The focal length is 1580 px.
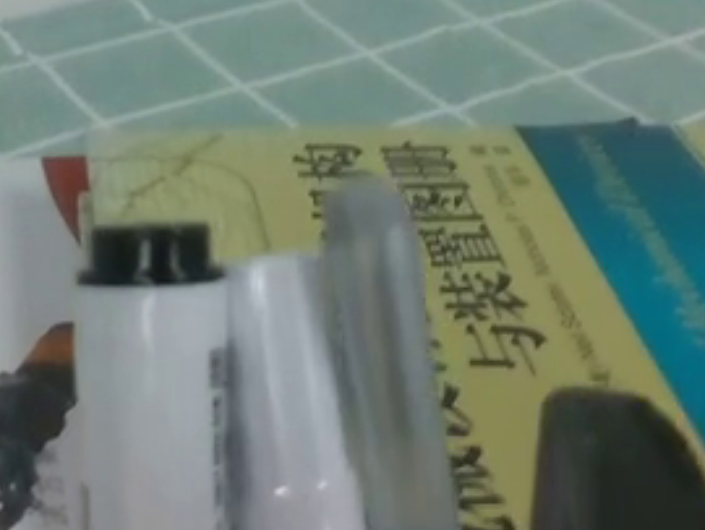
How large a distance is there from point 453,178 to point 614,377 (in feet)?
0.25

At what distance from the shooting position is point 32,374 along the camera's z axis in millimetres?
348

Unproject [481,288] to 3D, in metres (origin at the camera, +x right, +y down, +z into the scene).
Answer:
(0.028, 0.005, 0.352)

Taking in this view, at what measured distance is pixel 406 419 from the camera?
0.565 feet

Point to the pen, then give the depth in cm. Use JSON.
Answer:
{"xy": [387, 413], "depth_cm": 17.2}

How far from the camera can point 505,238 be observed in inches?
14.54

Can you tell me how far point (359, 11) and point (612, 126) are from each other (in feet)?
0.40

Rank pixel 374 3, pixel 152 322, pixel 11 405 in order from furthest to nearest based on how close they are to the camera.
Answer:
pixel 374 3 > pixel 11 405 > pixel 152 322

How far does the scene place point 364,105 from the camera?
0.46 meters

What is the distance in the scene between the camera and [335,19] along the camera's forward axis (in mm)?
503

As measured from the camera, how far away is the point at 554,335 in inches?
13.46

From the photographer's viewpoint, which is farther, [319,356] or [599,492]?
[319,356]

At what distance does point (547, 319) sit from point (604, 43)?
0.18m

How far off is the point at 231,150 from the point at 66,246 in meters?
0.05

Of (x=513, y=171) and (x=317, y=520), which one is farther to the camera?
(x=513, y=171)

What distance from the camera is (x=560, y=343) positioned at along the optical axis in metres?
0.34

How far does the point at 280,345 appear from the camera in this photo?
17.0 cm

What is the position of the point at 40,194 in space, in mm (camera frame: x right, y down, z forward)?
(-81, -18, 406)
